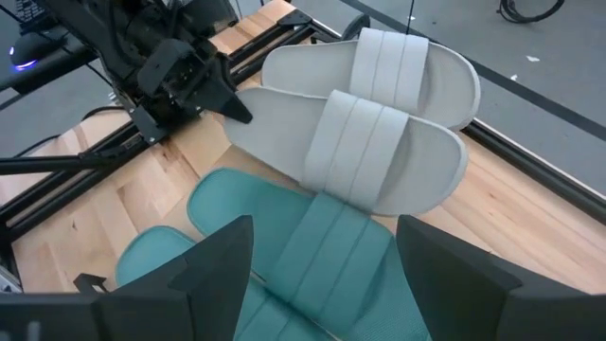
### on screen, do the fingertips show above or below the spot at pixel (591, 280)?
In the picture, the fingertips are above the spot at pixel (591, 280).

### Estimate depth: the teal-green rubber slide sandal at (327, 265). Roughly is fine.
25 centimetres.

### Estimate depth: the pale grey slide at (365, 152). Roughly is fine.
28 centimetres.

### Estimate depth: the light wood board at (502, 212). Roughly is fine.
45 centimetres.

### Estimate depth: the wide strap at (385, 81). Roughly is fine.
31 centimetres.

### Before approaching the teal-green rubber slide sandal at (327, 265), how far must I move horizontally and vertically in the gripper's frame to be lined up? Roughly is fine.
Right 1 centimetre and down 10 centimetres.

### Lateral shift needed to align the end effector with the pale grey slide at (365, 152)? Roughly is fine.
Right 5 centimetres.

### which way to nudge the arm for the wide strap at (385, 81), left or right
Right.

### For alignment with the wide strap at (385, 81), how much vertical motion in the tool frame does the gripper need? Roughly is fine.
Up 3 centimetres.

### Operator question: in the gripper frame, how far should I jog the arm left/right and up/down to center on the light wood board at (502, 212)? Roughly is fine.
It's 28 centimetres to the right and 16 centimetres down in the gripper's frame.

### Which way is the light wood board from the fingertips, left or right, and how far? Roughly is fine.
Right 28 centimetres.

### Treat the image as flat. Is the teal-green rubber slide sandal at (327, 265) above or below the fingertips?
In the image, the teal-green rubber slide sandal at (327, 265) is below the fingertips.

